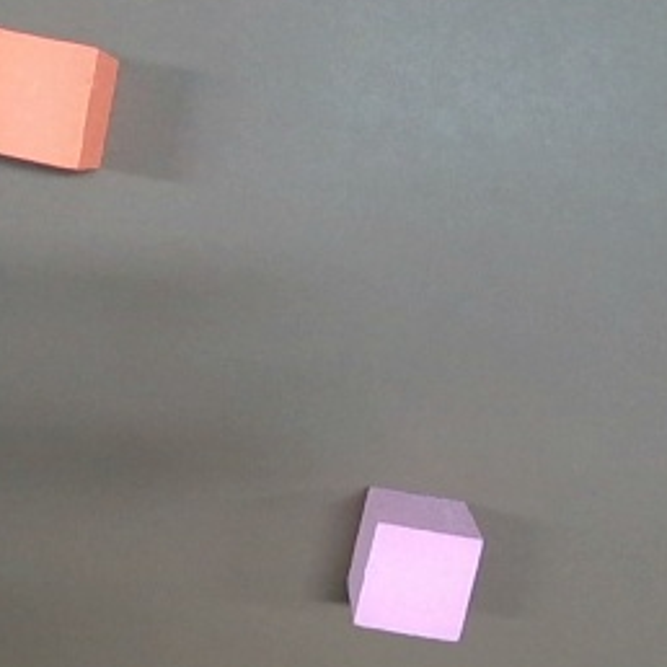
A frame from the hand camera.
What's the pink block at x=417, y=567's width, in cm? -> 6.7 cm
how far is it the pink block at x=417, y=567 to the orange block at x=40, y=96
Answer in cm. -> 31.2 cm
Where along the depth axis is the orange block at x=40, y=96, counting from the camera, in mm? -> 490 mm
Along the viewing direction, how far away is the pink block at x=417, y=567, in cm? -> 54.2 cm
